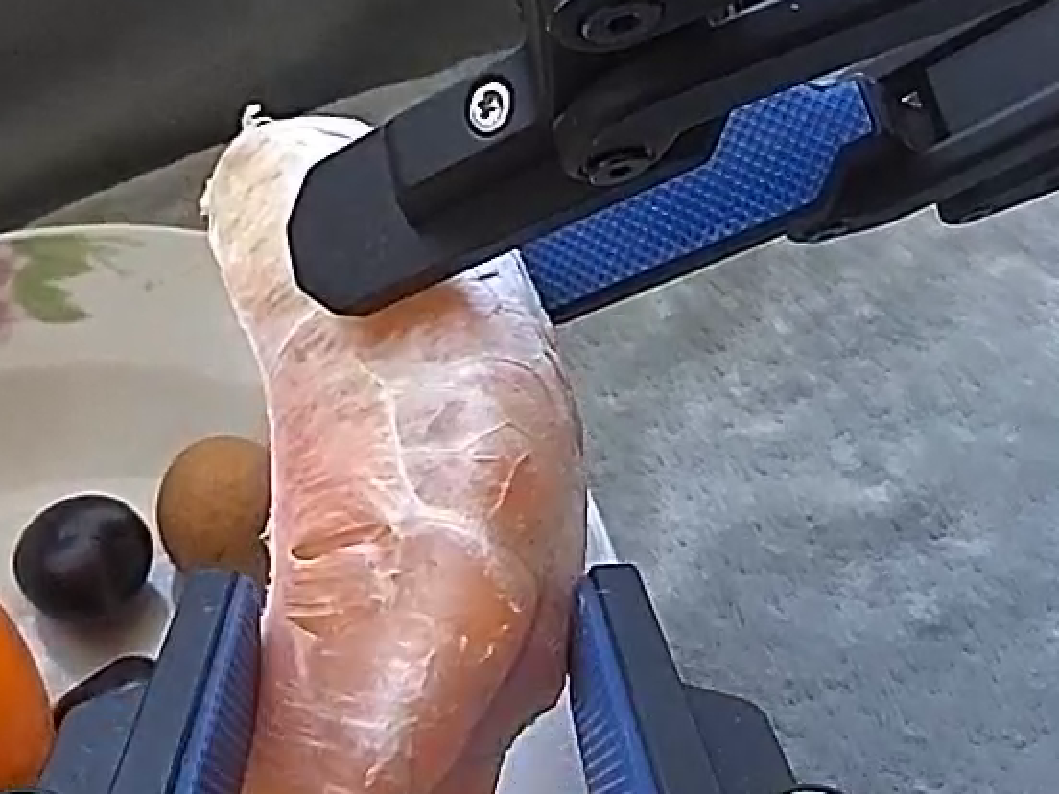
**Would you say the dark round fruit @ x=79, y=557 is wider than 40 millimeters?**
no

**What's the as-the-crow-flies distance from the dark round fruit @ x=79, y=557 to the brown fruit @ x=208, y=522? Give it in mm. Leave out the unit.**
22

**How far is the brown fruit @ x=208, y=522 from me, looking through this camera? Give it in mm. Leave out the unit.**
191

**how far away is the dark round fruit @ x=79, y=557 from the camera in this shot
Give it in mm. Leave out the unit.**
185

